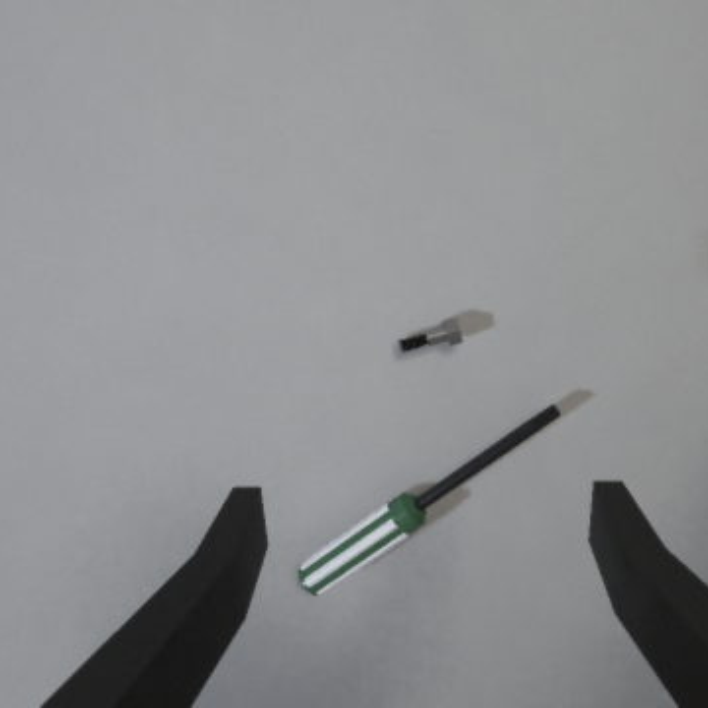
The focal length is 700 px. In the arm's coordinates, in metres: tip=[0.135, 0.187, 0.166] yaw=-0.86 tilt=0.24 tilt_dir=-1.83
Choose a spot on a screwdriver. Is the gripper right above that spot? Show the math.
Screwdriver: pixel (402, 516)
Going straight down, the gripper lands at: (380, 292)
Offset right in the image ≈ 0.002 m
Offset up in the image ≈ -0.098 m
Image right, in the arm's axes = (cos(yaw), sin(yaw)) = (cos(-0.86), sin(-0.86)) = (0.652, -0.758)
Image up, in the arm's axes = (-sin(yaw), cos(yaw)) = (0.758, 0.652)
Move = offset right × image right + offset up × image up = 0.002 × (0.652, -0.758) + (-0.098) × (0.758, 0.652) = (-0.073, -0.065) m
Goal = tip + move = (0.135, 0.187) + (-0.073, -0.065) = (0.062, 0.122) m
Distance to move = √((-0.073)² + (-0.065)²) = 0.098 m
Lined up (within 0.02 m)? 0.098 ≥ 0.02, so no
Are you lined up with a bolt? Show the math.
Bolt: pixel (435, 337)
Going straight down, the gripper lands at: (380, 292)
Offset right in the image ≈ 0.018 m
Offset up in the image ≈ -0.017 m
Image right, in the arm's axes = (cos(yaw), sin(yaw)) = (cos(-0.86), sin(-0.86)) = (0.652, -0.758)
Image up, in the arm's axes = (-sin(yaw), cos(yaw)) = (0.758, 0.652)
Move = offset right × image right + offset up × image up = 0.018 × (0.652, -0.758) + (-0.017) × (0.758, 0.652) = (-0.001, -0.025) m
Goal = tip + move = (0.135, 0.187) + (-0.001, -0.025) = (0.134, 0.162) m
Distance to move = √((-0.001)² + (-0.025)²) = 0.025 m
Lined up (within 0.02 m)? 0.025 ≥ 0.02, so no
